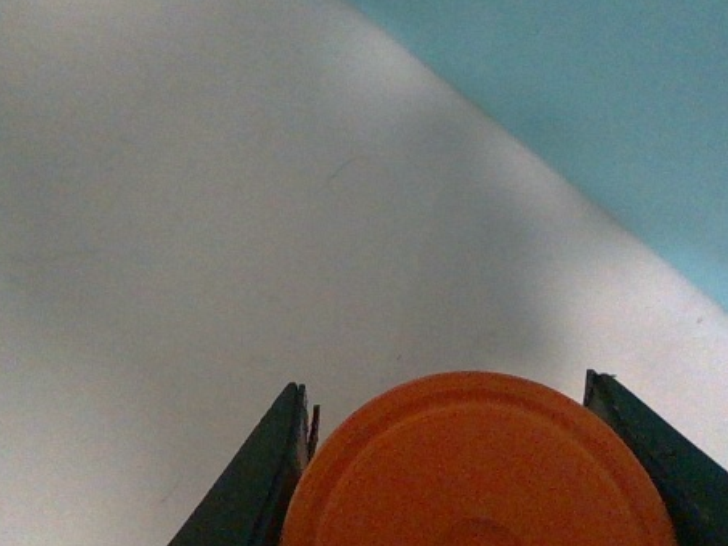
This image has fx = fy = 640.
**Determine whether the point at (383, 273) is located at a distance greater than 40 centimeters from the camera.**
no

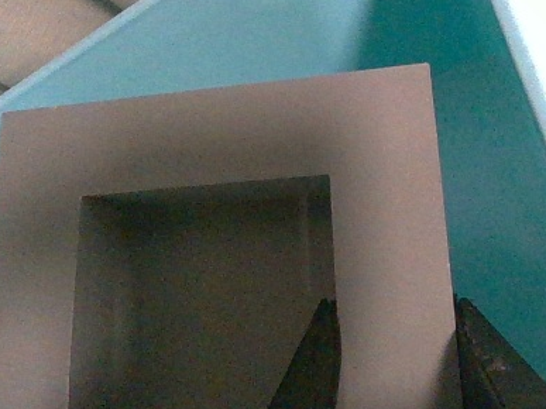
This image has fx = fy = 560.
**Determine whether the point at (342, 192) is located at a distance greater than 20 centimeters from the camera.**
no

